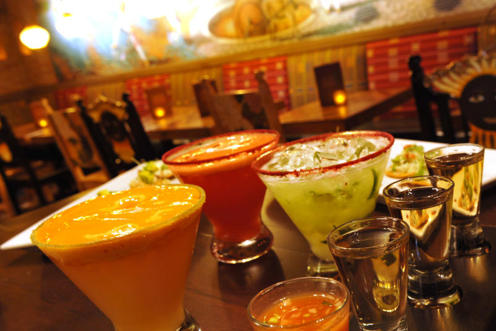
(1) how long is the salted glass rim at <127, 235>
[A] 0.062 m [B] 0.113 m [C] 0.034 m [D] 0.207 m
Solution: [B] 0.113 m
(2) Is the salted glass rim at <127, 235> nearer to the camera than the white plate at <489, 169>, or the other way round?
[A] the white plate [B] the salted glass rim
Solution: [B] the salted glass rim
